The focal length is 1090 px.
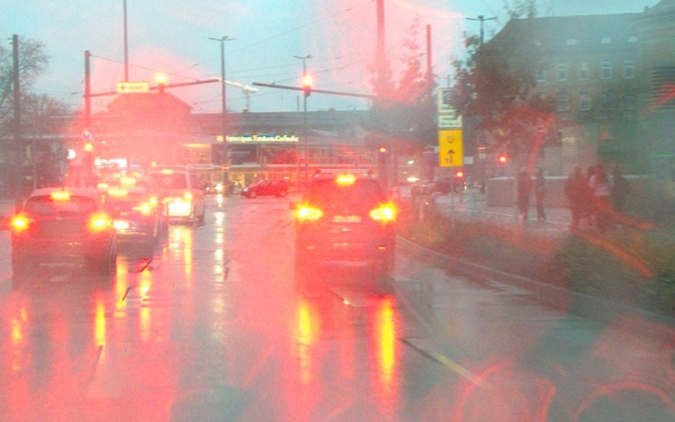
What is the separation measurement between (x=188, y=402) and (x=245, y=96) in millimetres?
44033

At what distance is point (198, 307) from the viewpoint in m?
51.2

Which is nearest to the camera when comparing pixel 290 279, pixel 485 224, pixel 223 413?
pixel 223 413

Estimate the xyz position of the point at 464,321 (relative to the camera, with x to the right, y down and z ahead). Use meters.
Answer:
(3.13, 2.58, 27.00)

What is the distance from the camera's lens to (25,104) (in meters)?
49.7

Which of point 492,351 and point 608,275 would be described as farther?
point 492,351

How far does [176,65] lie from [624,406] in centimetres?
4477

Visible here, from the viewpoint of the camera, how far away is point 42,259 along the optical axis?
18529 mm

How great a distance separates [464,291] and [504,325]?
4.05ft

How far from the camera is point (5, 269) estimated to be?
18.7 metres

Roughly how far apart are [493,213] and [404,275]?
2624 millimetres

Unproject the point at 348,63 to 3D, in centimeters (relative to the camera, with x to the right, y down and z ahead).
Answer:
(28, -347, 2676)

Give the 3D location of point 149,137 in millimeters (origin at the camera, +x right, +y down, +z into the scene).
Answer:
(-8832, -3287, 50958)

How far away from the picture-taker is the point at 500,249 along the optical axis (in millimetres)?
21704

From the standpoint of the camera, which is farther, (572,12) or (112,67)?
(112,67)

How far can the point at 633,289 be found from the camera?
1361cm

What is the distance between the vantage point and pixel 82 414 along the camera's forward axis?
749 centimetres

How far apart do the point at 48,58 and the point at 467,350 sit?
29827mm

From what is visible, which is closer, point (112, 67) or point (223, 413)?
point (223, 413)

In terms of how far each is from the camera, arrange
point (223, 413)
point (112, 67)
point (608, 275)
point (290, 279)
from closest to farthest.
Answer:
point (223, 413)
point (608, 275)
point (290, 279)
point (112, 67)

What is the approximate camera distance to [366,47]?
26.9 m

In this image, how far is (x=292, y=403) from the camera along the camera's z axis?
7.88 metres

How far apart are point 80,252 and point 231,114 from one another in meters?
33.1
